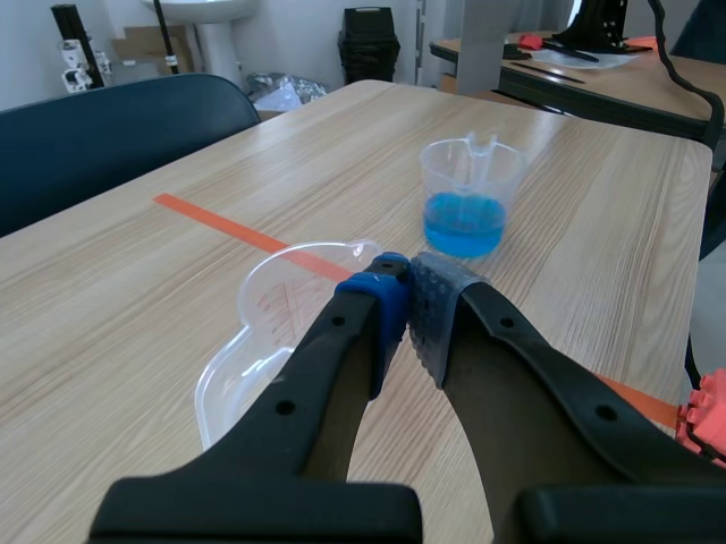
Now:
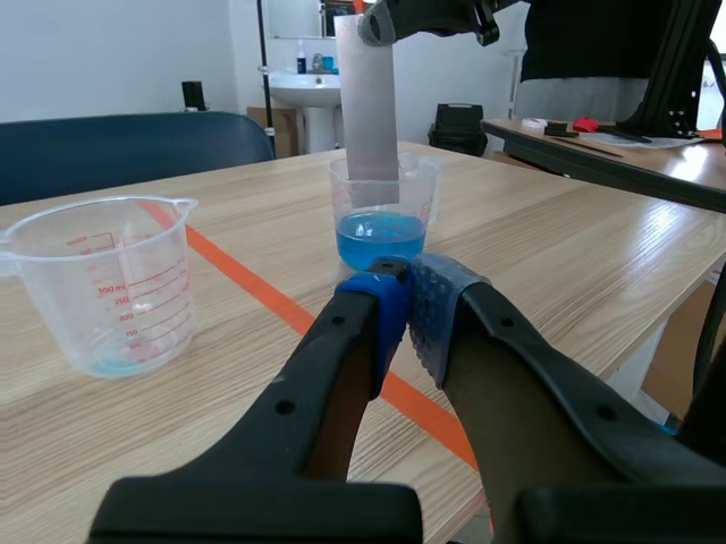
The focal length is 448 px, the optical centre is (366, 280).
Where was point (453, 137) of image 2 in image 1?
[366, 46]
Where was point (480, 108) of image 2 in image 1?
[389, 10]
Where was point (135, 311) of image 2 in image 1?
hidden
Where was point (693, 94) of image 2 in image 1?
[622, 3]
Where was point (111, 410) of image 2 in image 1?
[366, 448]
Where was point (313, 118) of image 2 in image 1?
[211, 37]
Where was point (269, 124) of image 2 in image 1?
[169, 52]
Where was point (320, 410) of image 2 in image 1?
on the gripper
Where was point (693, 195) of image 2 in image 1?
[660, 122]
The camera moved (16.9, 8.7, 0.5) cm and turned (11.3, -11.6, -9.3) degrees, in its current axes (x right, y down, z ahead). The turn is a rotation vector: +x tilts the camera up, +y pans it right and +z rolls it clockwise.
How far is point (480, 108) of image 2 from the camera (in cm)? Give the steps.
Match in image 1: (389, 10)
Lens distortion: small
With the camera's turn undone = (389, 10) rotated by (-11.3, 11.6, 9.3) degrees = (510, 125)
Parallax in x = 510 - 480 = 30 px
Pixels from centre = 510 - 366 = 144 px
Depth = (focal length * move right - pixels from centre * move ahead) / parallax = (448 * 16.9 - 144 * 0.5) / 30 = (7571.2 - 72) / 30 = 7499.2 / 30 = 250.0 cm
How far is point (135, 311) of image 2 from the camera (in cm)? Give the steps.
Match in image 1: hidden, so can't triangulate
Estimated depth ≈ 24.2 cm
